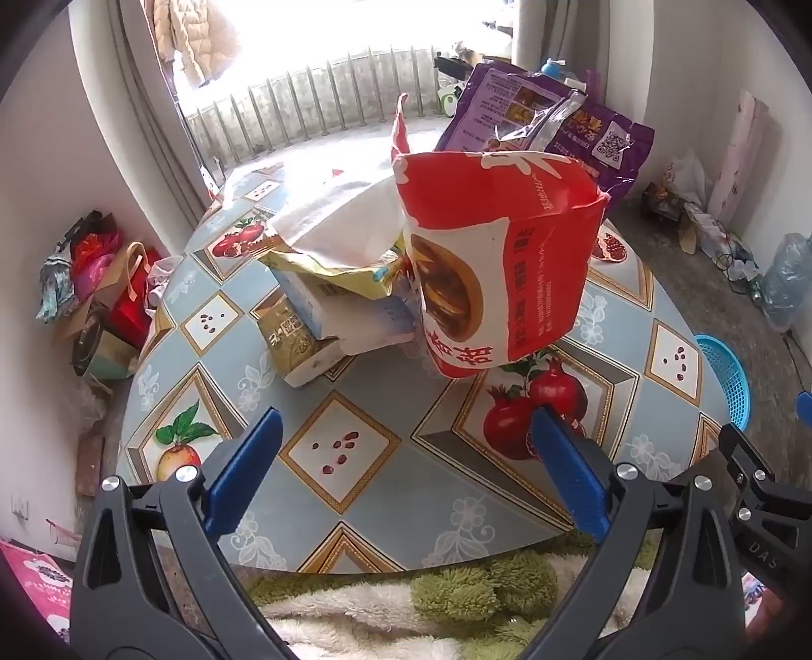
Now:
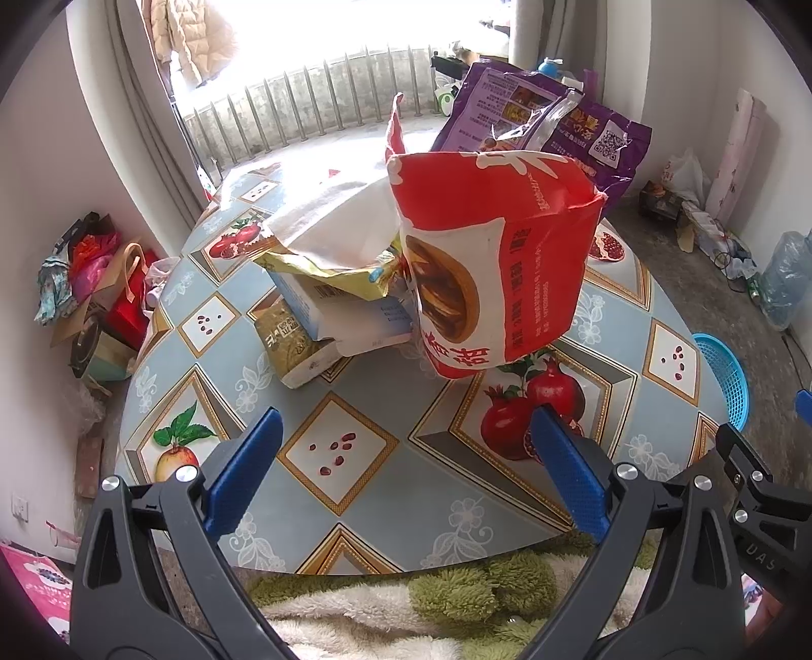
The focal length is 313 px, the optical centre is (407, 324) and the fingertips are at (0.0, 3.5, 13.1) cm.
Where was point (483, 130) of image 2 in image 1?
[486, 130]
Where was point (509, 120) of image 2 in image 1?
[513, 121]
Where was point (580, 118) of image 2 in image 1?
[583, 119]
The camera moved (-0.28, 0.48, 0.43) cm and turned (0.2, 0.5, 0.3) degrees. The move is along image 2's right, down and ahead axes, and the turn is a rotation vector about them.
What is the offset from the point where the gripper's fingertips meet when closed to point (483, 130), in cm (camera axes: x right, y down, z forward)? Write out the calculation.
In image 1: (486, 130)
Lens distortion: too large to triangulate
Estimated depth: about 25.0 cm
Right of the camera: about 7.2 cm
Down from the camera: about -18.4 cm
From the fingertips = (right, down, depth) - fingertips = (7.2, -18.4, 25.0) - (0.0, 3.5, 13.1) = (7.2, -21.9, 11.9) cm
Between the fingers? no
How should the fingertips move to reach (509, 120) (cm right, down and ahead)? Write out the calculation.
In image 1: (513, 121)
Lens distortion: too large to triangulate
Estimated depth: about 22.8 cm
Right of the camera: about 9.2 cm
Down from the camera: about -18.4 cm
From the fingertips = (right, down, depth) - fingertips = (9.2, -18.4, 22.8) - (0.0, 3.5, 13.1) = (9.2, -21.9, 9.7) cm
Between the fingers? no
